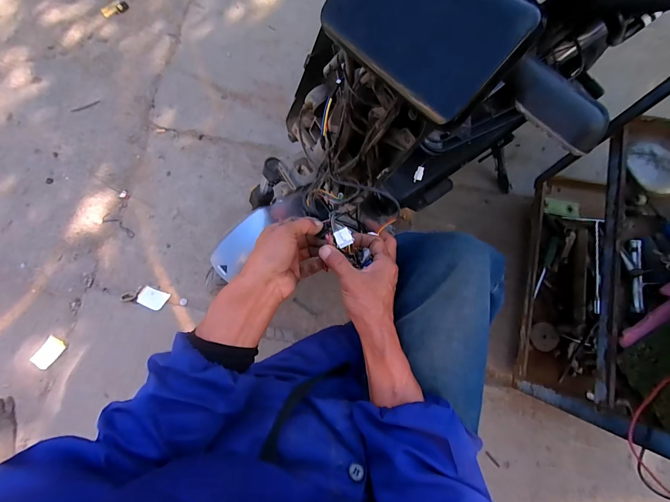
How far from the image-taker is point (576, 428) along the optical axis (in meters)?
0.897

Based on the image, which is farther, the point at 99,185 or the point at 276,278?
the point at 99,185

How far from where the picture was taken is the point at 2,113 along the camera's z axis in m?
1.198

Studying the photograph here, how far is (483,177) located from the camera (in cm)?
105.4

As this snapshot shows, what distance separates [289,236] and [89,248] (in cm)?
105.2

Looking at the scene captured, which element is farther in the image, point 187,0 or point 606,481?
point 187,0

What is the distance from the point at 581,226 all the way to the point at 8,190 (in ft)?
6.153

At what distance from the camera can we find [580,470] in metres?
0.867

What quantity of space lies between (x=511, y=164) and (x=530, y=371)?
0.672m

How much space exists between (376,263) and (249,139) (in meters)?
0.938

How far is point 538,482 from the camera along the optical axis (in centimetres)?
86.6

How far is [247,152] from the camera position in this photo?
1.155 metres

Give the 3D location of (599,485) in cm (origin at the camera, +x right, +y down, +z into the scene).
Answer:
(70.9, 62.9, 85.3)

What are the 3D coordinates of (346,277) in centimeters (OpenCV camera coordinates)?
(1.4, 3.3, 39.8)

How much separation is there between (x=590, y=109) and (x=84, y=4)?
187.4 cm

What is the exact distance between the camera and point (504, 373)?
0.936m

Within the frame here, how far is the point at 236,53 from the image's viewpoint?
4.033ft

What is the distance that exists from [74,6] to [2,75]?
0.403m

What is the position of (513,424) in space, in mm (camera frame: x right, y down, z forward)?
(511, 498, 911)

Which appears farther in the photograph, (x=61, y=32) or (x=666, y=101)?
(x=61, y=32)

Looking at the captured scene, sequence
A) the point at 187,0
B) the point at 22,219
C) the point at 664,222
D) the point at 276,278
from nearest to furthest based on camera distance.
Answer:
the point at 276,278 → the point at 664,222 → the point at 22,219 → the point at 187,0

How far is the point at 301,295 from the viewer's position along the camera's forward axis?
1.033 m

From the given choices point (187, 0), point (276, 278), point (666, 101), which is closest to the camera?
point (276, 278)
